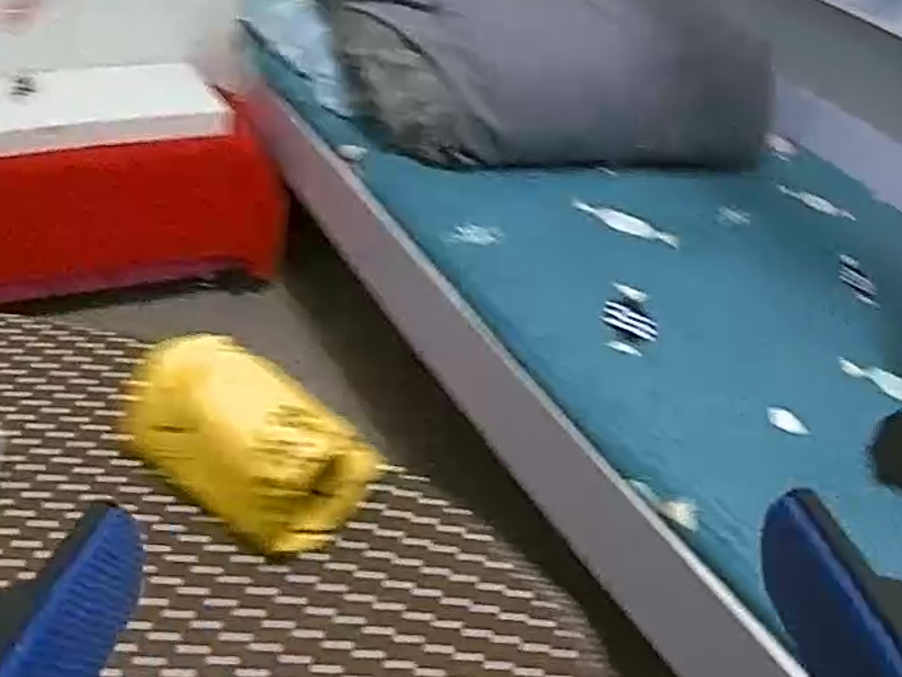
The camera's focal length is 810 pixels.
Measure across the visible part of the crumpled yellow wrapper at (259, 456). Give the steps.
Real size ≈ 10.9 cm
Endpoints: (138, 361), (346, 523)
Apparent size = √((346 − 138)² + (523 − 361)²) = 264 px
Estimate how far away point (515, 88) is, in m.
1.284
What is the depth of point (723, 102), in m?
1.495
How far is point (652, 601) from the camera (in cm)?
78.0
